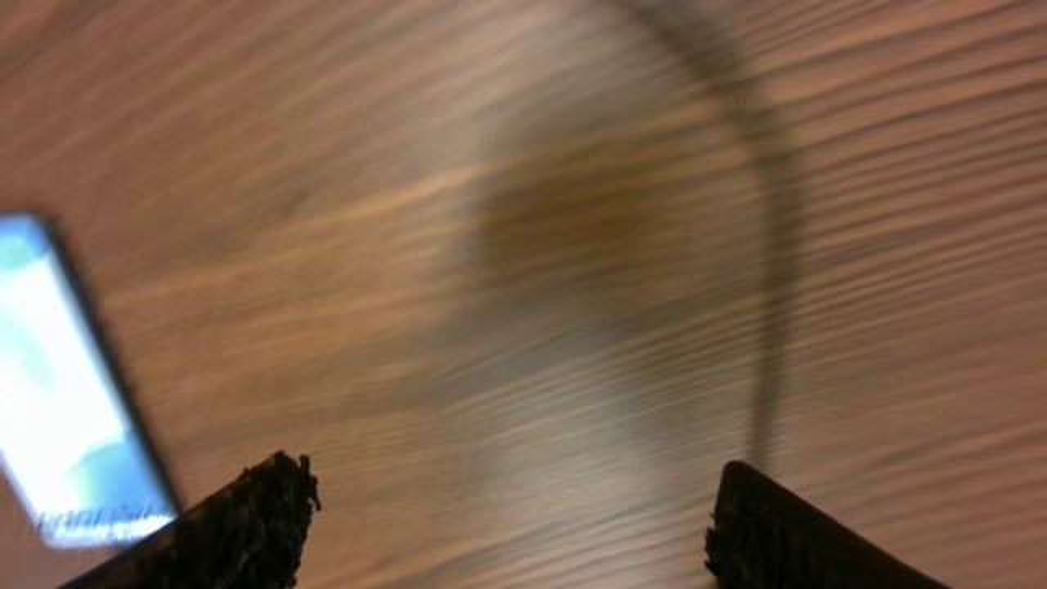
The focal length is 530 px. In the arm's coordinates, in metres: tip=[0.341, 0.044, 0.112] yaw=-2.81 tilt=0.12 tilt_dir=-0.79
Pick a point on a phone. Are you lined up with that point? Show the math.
Phone: pixel (77, 457)
Spot straight below the gripper: (536, 285)
Gap right in the image ≈ -0.213 m
Gap up in the image ≈ -0.088 m
Image right, in the arm's axes = (cos(yaw), sin(yaw)) = (cos(-2.81), sin(-2.81)) = (-0.946, -0.326)
Image up, in the arm's axes = (-sin(yaw), cos(yaw)) = (0.326, -0.946)
Move = gap right × image right + gap up × image up = -0.213 × (-0.946, -0.326) + (-0.088) × (0.326, -0.946) = (0.173, 0.153) m
Target = tip + move = (0.341, 0.044) + (0.173, 0.153) = (0.514, 0.197) m
Distance to move = √(0.173² + 0.153²) = 0.231 m
Lined up (within 0.02 m)? 0.231 ≥ 0.02, so no
